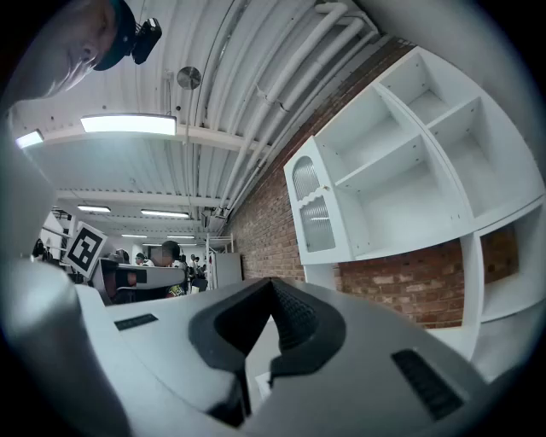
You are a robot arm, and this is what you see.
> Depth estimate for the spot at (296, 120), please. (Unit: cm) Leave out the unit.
117.1
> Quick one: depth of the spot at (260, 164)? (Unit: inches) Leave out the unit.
63.7
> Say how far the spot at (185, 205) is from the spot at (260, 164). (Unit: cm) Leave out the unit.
231.4
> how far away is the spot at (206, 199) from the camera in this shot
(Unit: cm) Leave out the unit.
299.8
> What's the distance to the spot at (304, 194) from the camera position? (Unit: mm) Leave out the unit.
666
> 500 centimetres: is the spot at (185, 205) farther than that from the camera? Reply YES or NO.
NO.
